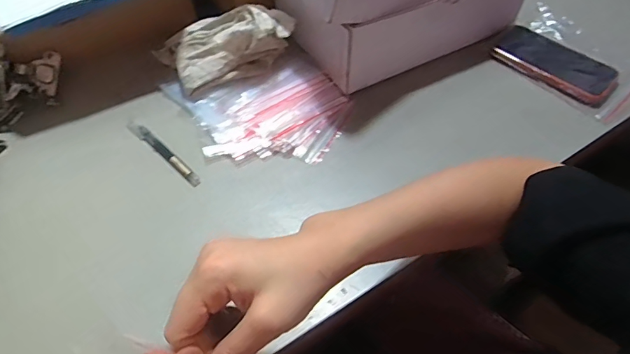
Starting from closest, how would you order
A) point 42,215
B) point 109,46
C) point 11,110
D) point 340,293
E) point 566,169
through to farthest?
point 566,169 → point 340,293 → point 42,215 → point 11,110 → point 109,46

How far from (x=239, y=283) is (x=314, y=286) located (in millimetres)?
48

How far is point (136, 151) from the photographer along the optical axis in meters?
0.545

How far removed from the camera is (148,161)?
0.537m

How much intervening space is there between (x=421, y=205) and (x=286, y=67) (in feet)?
1.072

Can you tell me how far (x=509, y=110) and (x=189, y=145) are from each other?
43.0 cm

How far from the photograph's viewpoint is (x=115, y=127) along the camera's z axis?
56.5 cm

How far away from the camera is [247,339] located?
27.6 centimetres

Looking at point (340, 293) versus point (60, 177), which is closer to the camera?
point (340, 293)

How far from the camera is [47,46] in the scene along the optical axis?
0.592 meters

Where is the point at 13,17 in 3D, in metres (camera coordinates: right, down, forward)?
(-0.329, -0.175, 0.498)

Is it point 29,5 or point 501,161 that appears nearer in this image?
point 501,161

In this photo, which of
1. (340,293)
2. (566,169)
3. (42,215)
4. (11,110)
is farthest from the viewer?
(11,110)

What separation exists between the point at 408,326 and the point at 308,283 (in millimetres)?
310

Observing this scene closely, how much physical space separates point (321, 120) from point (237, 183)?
0.440 feet

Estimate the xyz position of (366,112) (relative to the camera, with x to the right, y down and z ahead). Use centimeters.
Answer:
(6.9, -8.6, 61.3)

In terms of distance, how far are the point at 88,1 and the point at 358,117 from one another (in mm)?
347

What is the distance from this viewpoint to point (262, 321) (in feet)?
0.893

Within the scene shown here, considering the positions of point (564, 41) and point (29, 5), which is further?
point (564, 41)

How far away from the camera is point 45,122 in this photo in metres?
0.589

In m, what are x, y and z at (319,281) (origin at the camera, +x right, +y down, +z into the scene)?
(0.003, 0.069, 0.298)

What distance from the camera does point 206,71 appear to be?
1.903 feet

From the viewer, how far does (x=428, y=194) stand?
0.362 metres
